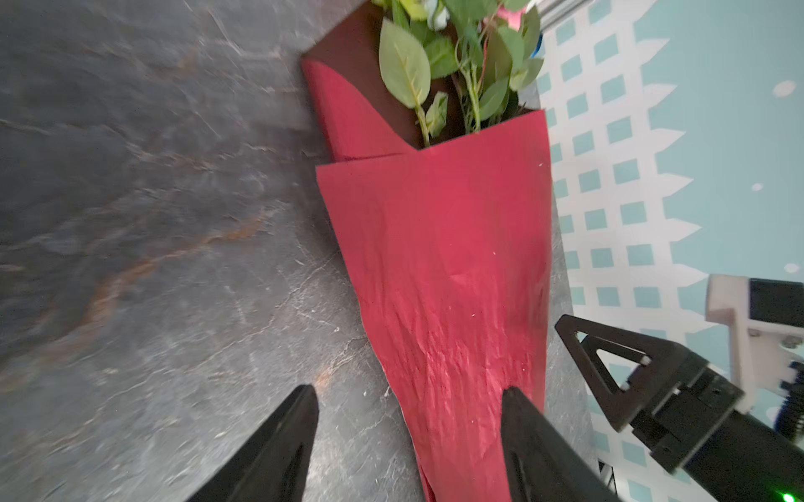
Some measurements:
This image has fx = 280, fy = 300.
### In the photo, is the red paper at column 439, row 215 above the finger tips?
Yes.

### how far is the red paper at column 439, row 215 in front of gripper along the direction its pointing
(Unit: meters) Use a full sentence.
Along where the gripper points, the separation between its tips and the red paper at column 439, row 215 is 0.159 m.

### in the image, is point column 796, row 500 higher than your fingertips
No.

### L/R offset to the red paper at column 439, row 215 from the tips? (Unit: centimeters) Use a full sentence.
The TCP must translate sideways to align with the red paper at column 439, row 215, by 3.0 cm to the right.

